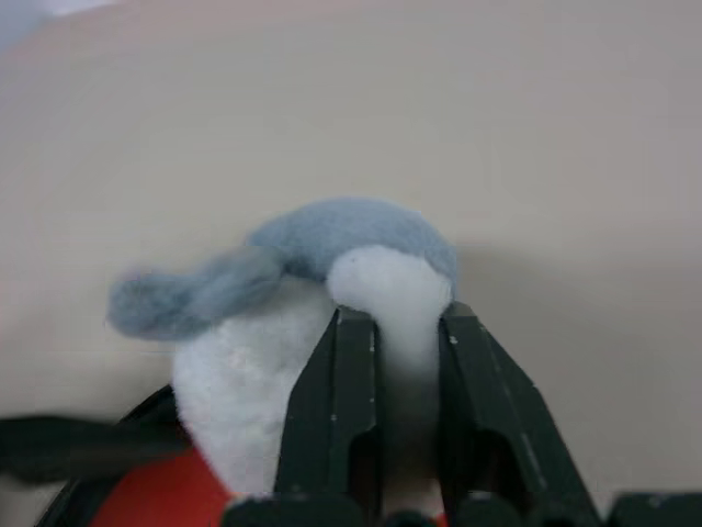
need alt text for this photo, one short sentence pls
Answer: Black gripper jaws hold a fuzzy white and blue-grey soft toy against a plain pale background.
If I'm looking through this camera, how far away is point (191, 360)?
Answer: around 9.3 centimeters
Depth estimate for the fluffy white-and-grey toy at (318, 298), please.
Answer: around 9.6 centimeters
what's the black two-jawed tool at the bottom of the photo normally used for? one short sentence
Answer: It's used for gripping and holding objects.
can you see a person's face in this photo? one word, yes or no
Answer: No
